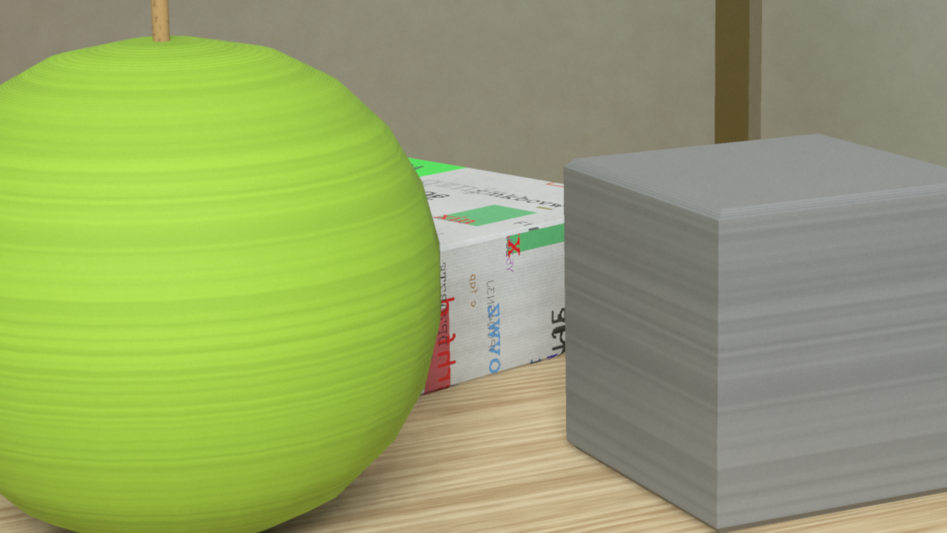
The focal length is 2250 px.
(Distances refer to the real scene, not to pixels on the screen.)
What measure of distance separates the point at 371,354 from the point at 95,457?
0.040 m

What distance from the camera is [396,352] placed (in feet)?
1.034

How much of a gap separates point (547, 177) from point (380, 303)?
13.002ft

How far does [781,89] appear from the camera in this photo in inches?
161.17

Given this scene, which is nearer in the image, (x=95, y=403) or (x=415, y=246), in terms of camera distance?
(x=95, y=403)

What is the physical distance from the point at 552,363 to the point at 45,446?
5.65 inches

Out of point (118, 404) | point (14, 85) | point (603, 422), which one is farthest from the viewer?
point (603, 422)

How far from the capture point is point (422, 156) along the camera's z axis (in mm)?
4334

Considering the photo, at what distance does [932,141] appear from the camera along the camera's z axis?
13.227 ft

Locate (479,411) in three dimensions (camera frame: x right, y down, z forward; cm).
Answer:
(0.1, 2.6, 39.6)

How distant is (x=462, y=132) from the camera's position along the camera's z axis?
4.299 metres

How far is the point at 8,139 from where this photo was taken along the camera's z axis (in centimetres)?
30.6

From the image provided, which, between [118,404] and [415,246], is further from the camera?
[415,246]

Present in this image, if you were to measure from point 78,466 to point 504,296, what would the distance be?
129 mm

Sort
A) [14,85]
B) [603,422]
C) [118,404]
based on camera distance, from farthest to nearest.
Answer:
1. [603,422]
2. [14,85]
3. [118,404]

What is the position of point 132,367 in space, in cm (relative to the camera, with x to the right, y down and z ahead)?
(-4.5, 1.3, 29.6)

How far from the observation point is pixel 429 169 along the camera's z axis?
478 mm

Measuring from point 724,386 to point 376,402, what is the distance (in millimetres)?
51

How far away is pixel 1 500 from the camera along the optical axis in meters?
0.355

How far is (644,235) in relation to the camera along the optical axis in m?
0.341

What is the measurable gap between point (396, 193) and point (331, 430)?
35 millimetres

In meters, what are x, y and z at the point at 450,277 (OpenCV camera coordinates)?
(-0.004, 0.002, 0.406)
